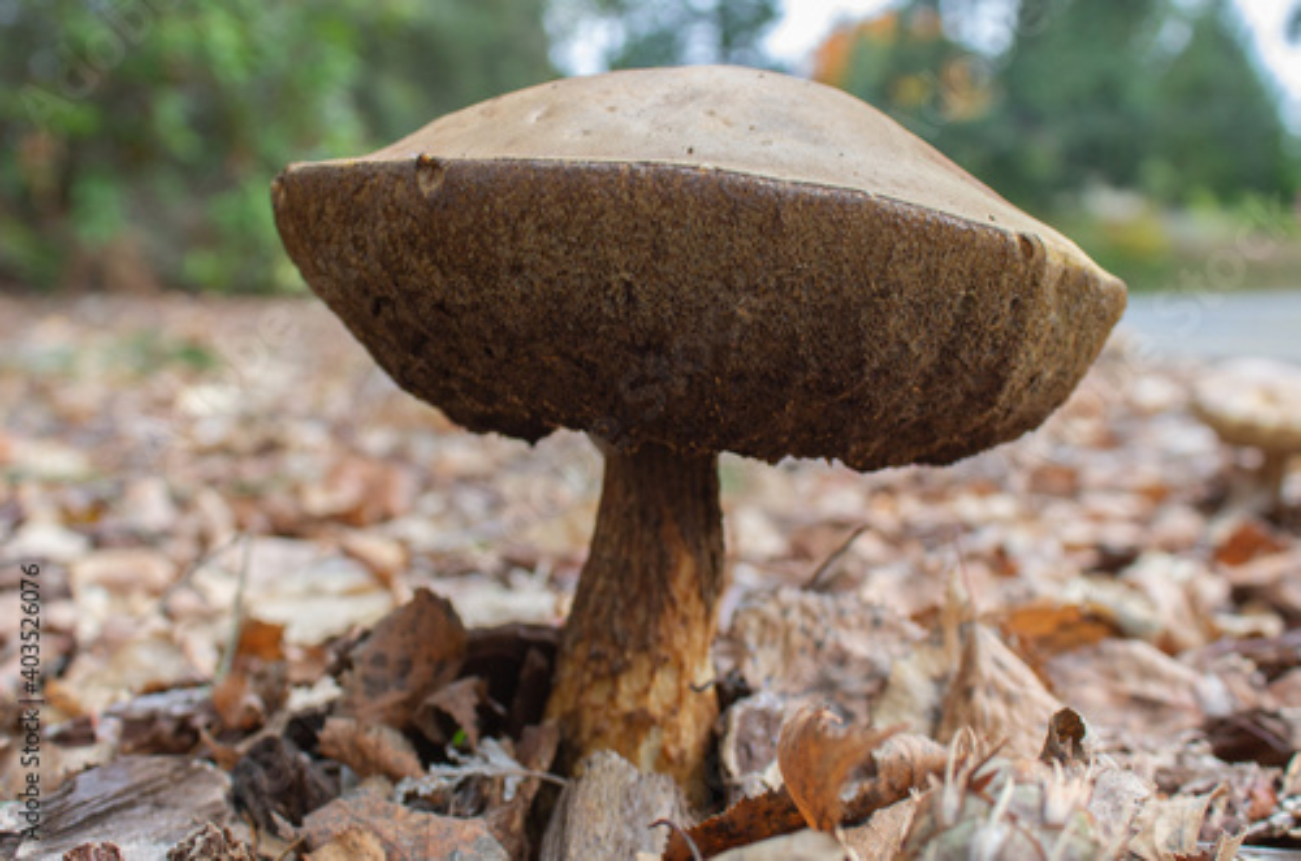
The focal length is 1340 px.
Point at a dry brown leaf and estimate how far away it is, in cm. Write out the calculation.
Pixel: (820, 646)
Edge pixels: (727, 635), (906, 654)
Size in pixels = sqrt((906 - 727)^2 + (654 - 635)^2) = 180 px
Physical size: about 3.5 cm
Depth = focal length * physical size / size in pixels = 1340 * 3.5 / 180 = 26.1 cm
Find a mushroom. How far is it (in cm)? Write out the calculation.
Pixel: (688, 326)
Edge pixels: (313, 287), (1094, 357)
Size in pixels = sqrt((1094 - 313)^2 + (357 - 287)^2) = 784 px
Physical size: about 11.3 cm
Depth = focal length * physical size / size in pixels = 1340 * 11.3 / 784 = 19.3 cm
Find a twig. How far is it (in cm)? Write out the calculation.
Pixel: (235, 615)
Edge pixels: (219, 682), (251, 537)
Size in pixels = sqrt((251 - 219)^2 + (682 - 537)^2) = 148 px
Physical size: about 3.1 cm
Depth = focal length * physical size / size in pixels = 1340 * 3.1 / 148 = 28.1 cm
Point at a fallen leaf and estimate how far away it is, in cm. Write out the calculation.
Pixel: (404, 662)
Edge pixels: (355, 716), (451, 604)
Size in pixels = sqrt((451 - 355)^2 + (716 - 604)^2) = 148 px
Physical size: about 2.7 cm
Depth = focal length * physical size / size in pixels = 1340 * 2.7 / 148 = 24.4 cm
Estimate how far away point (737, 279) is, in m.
0.182
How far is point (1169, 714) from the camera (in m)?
0.272
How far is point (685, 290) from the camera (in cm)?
18.3
